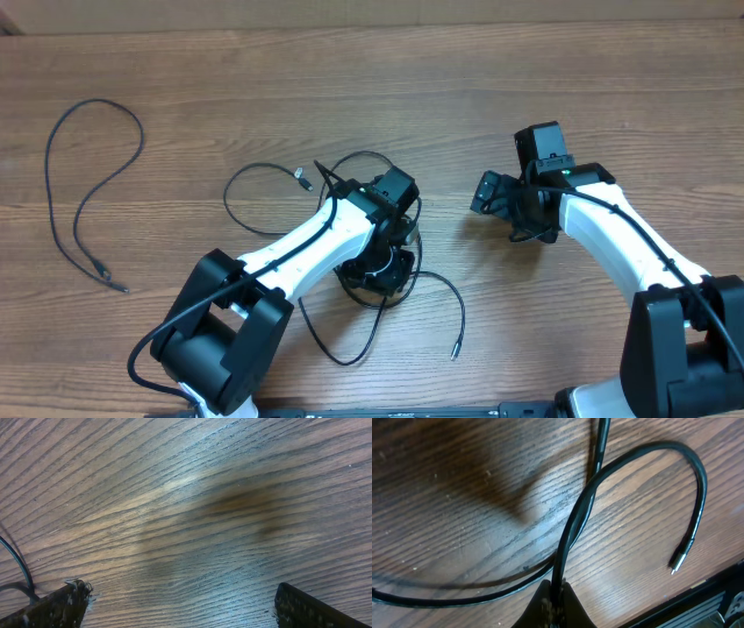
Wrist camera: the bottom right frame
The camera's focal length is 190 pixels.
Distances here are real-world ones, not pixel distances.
The spot at 692,490 and the spot at 431,534 sit about 17.2 cm from each other.
From the look of it, the spot at 643,486 is 12.2 cm from the camera.
The camera sees the spot at 403,617 at a depth of 12.0 cm.
The straight-line distance between the spot at 549,468 and the spot at 403,617 is 13.2 cm.
